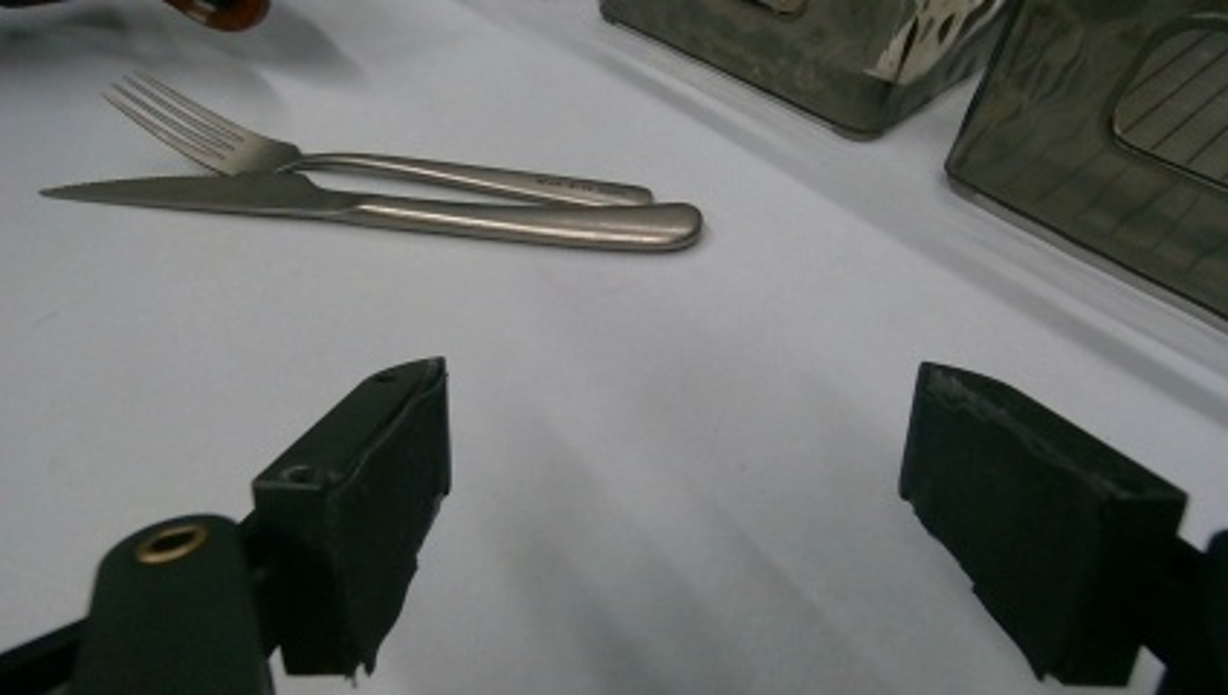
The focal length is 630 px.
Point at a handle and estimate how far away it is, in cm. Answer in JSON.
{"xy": [629, 227], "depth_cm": 18.7}
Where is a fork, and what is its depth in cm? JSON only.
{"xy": [209, 137], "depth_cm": 24.0}
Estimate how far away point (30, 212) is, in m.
0.217
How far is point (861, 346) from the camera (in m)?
0.160
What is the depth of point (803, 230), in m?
0.189
